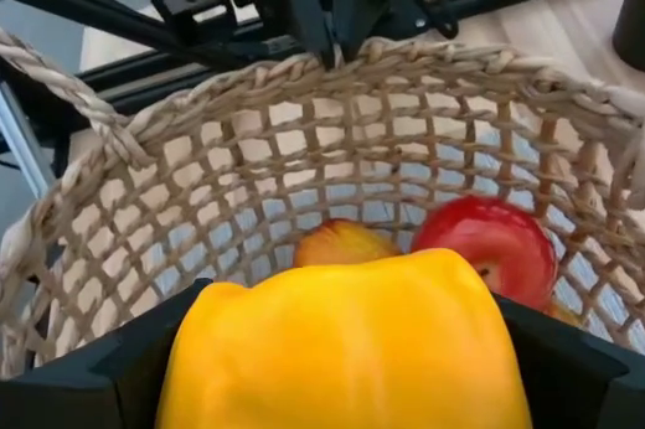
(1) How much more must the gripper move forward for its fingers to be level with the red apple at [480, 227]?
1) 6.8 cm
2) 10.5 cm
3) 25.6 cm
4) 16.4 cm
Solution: 2
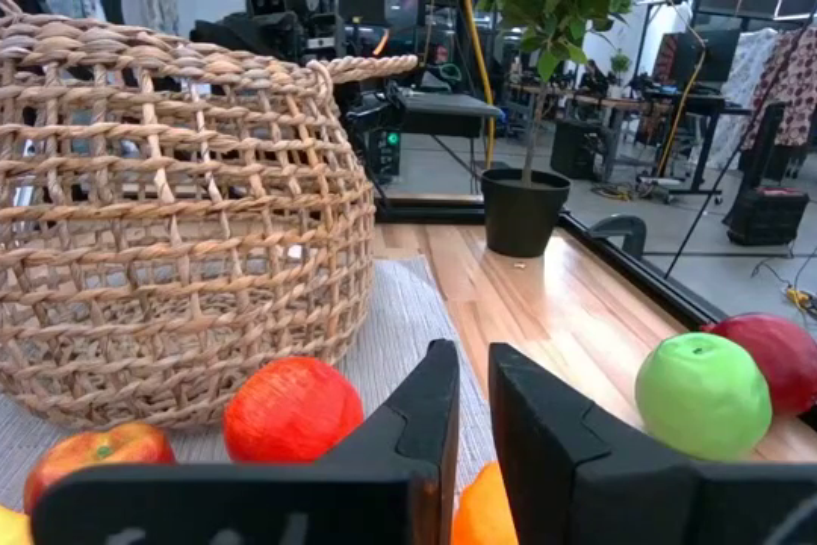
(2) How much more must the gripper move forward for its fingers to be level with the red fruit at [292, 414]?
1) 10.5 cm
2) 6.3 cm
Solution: 1
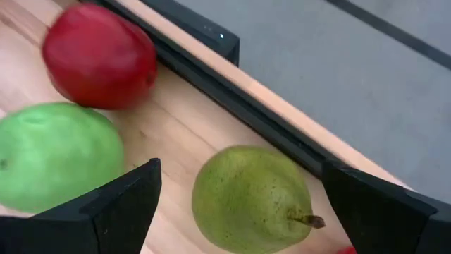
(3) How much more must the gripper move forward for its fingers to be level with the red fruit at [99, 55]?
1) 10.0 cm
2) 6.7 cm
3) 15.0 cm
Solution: 2
